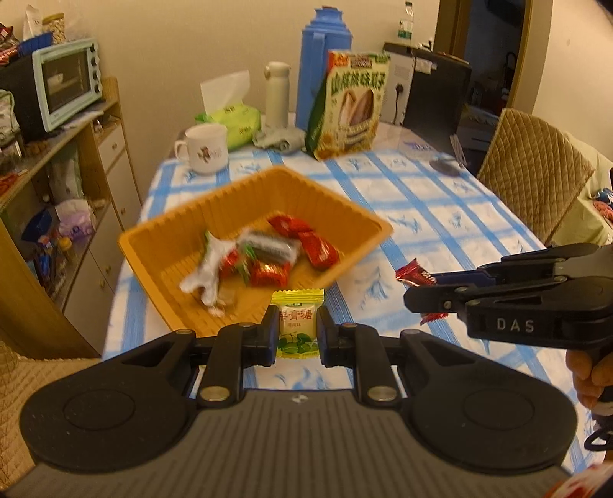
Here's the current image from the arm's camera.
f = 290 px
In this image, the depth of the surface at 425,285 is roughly 19 cm.
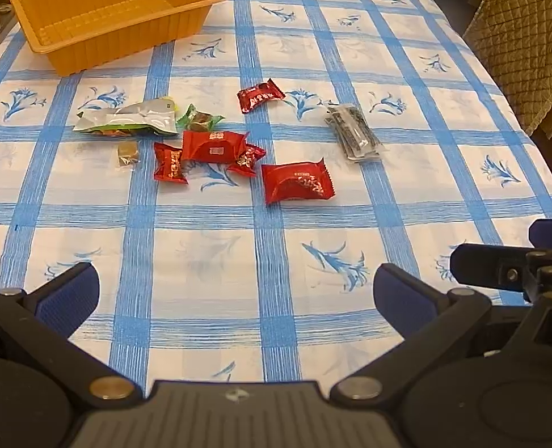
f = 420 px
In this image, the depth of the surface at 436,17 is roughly 71 cm.
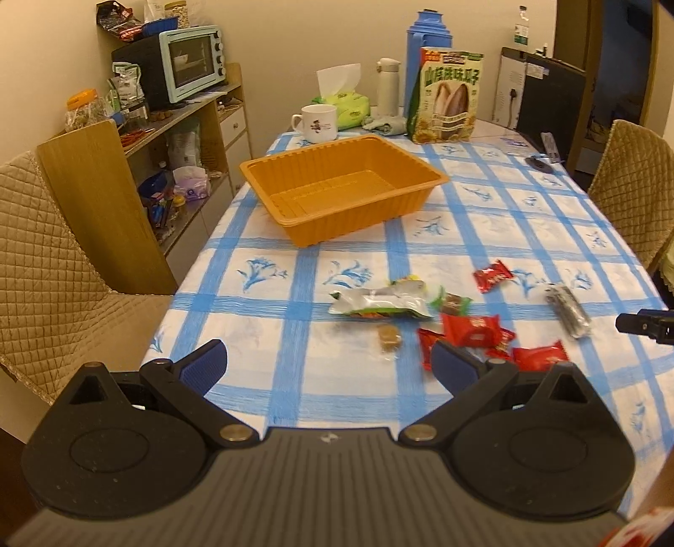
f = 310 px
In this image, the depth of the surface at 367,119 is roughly 79 cm.
